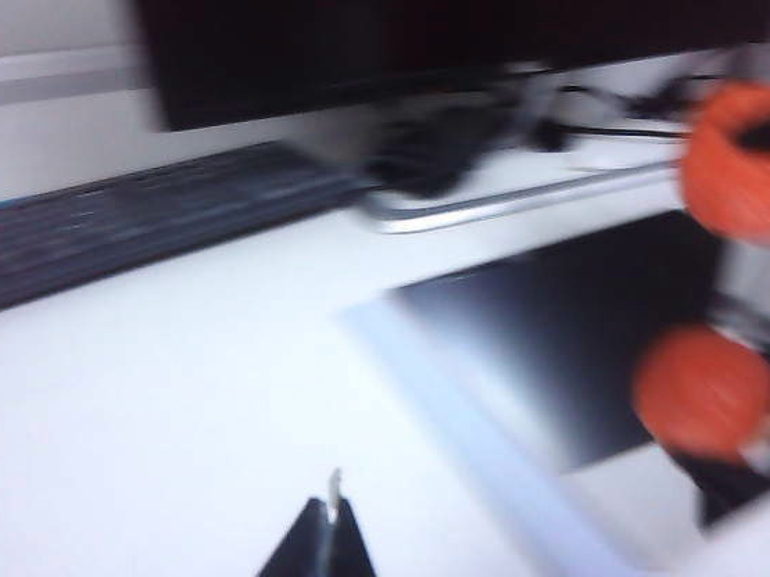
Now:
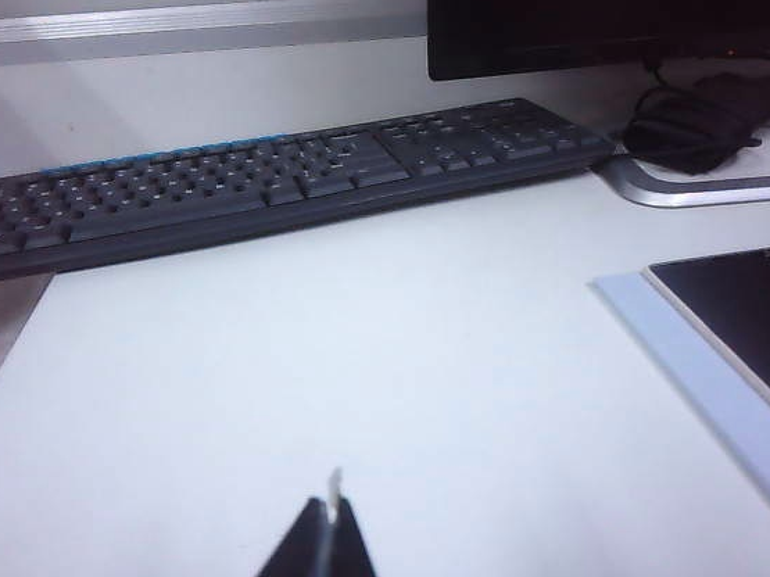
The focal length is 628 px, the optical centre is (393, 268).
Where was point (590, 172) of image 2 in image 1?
[335, 208]
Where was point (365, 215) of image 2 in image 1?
[114, 274]
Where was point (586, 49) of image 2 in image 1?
[314, 95]
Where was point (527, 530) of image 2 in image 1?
[249, 572]
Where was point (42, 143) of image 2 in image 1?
out of view
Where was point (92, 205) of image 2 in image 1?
out of view
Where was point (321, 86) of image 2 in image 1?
[65, 141]
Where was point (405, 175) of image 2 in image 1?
[151, 229]
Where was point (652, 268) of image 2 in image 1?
[387, 293]
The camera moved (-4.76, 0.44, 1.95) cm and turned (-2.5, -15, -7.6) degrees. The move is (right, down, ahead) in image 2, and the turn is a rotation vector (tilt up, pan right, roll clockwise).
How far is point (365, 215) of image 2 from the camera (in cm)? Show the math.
Same point in image 1: (114, 274)
Lens distortion: small
Without the rotation = (114, 274) rotated by (2.5, 15, 7.6) degrees = (297, 223)
Disparity in x = 297 - 365 = -68 px
Pixels from centre = 297 - 393 = -96 px
Depth = (focal length * move right - pixels from centre * move ahead) / disparity = (628 * (-4.76) - (-96) * 1.95) / (-68) = (-2989.28 - (-187.2)) / (-68) = -2802.08 / (-68) = 41.2 cm
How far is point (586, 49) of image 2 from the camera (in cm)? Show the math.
Same point in image 1: (314, 95)
Lens distortion: small
Without the rotation = (314, 95) rotated by (2.5, 15, 7.6) degrees = (505, 66)
Disparity in x = 505 - 586 = -81 px
Pixels from centre = 505 - 393 = 112 px
Depth = (focal length * move right - pixels from centre * move ahead) / disparity = (628 * (-4.76) - 112 * 1.95) / (-81) = (-2989.28 - 218.4) / (-81) = -3207.68 / (-81) = 39.6 cm
